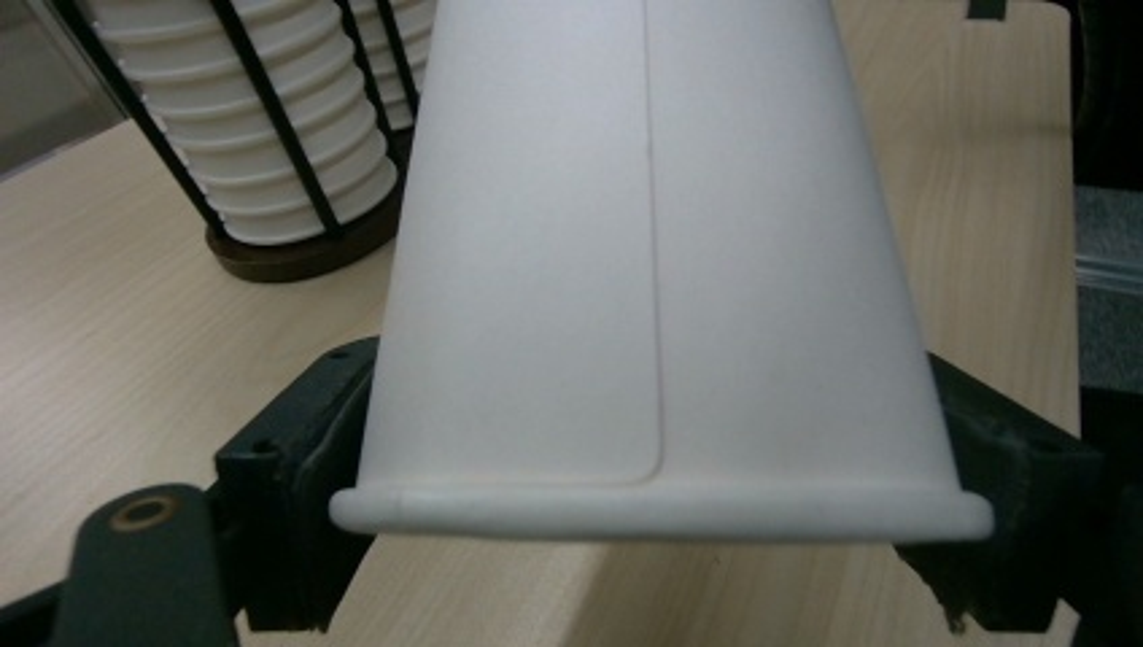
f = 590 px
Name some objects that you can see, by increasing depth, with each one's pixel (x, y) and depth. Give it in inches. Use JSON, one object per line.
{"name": "stacked white paper cup", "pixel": [179, 55], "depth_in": 8.2}
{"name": "black cup holder rack", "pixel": [338, 243], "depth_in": 10.3}
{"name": "stacked white paper cup", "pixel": [381, 66], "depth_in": 12.0}

